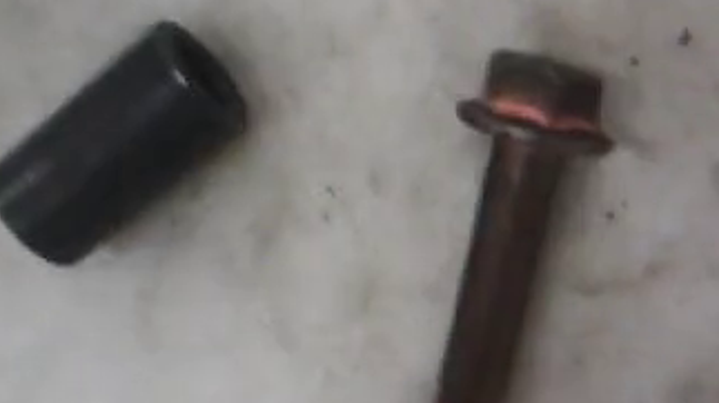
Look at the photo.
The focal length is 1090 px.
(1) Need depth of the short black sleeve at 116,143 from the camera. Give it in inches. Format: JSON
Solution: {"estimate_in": 5.7}
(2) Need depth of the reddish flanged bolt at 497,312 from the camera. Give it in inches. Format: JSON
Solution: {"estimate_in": 5.6}
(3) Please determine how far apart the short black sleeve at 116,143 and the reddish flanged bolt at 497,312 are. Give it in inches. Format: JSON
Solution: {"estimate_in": 2.2}
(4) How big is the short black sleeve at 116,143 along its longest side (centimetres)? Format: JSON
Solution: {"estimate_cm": 3.7}
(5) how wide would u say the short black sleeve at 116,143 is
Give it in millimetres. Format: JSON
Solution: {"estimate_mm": 17}
